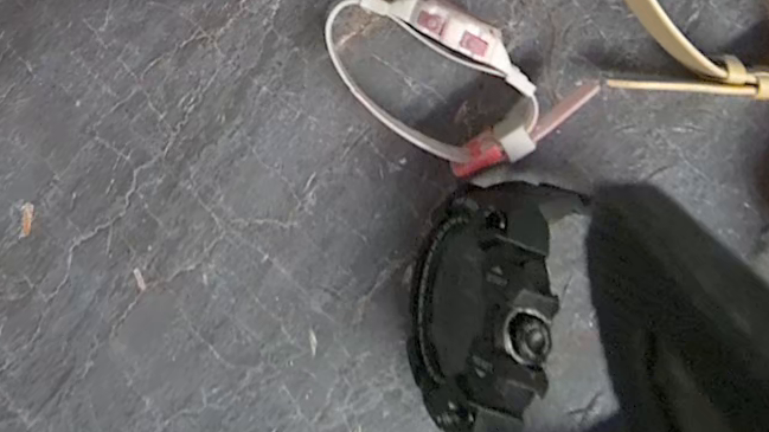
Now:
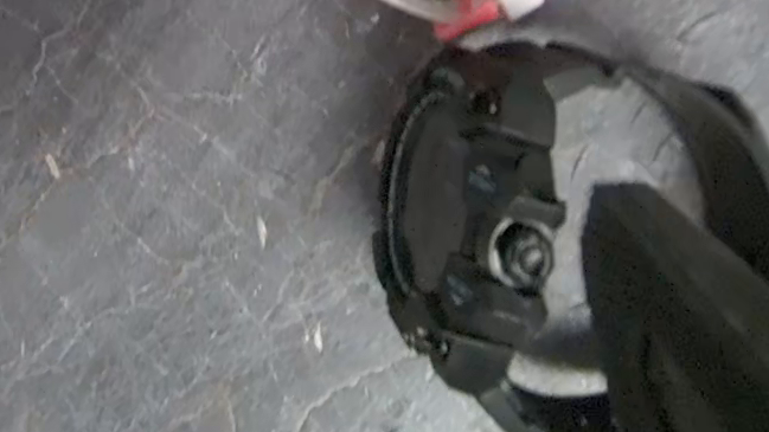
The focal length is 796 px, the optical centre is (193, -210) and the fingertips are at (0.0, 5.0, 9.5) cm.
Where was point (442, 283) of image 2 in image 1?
[468, 363]
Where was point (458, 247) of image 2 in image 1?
[479, 332]
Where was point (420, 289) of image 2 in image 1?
[448, 375]
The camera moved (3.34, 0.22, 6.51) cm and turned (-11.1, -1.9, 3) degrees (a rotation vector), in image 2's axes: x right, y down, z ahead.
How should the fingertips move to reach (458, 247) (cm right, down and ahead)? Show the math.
Match in image 1: (479, 332)
Lens distortion: small, but non-square pixels can throw off triangulation
Depth ≈ 14.5 cm
Right of the camera ≈ 4.8 cm
Down from the camera ≈ 7.8 cm
From the fingertips = (right, down, depth) - fingertips = (4.8, 7.8, 14.5) - (0.0, 5.0, 9.5) = (4.8, 2.8, 5.0) cm
Is that point where the fingertips would close? no
